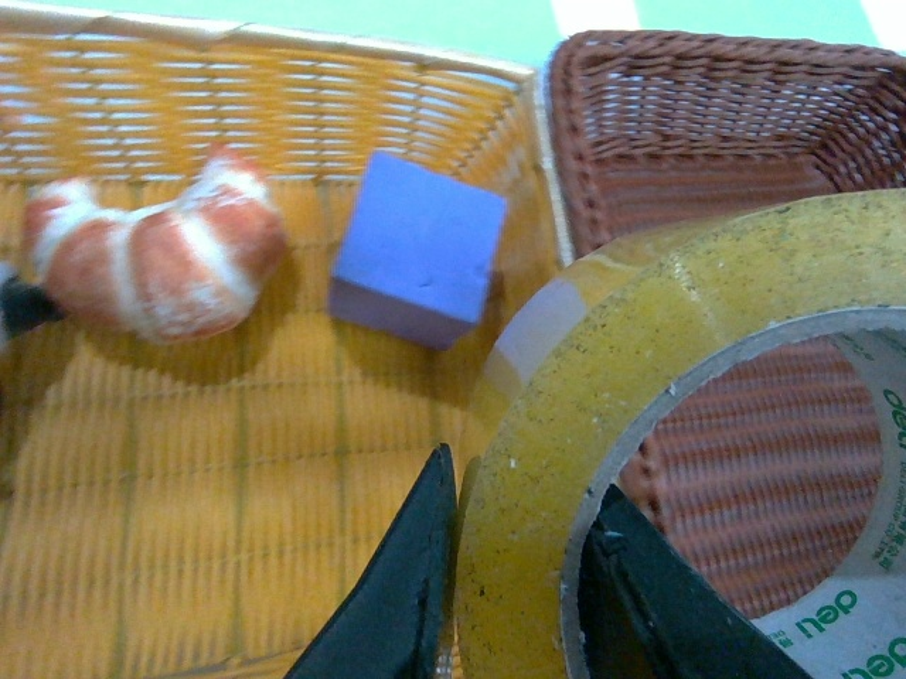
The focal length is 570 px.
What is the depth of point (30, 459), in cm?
22.4
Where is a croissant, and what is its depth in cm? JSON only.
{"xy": [149, 260], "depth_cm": 21.0}
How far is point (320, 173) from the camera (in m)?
0.284
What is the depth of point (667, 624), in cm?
6.2
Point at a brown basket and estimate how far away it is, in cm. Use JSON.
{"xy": [707, 99], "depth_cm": 31.9}
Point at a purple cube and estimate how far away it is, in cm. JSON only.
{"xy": [418, 246], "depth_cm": 22.6}
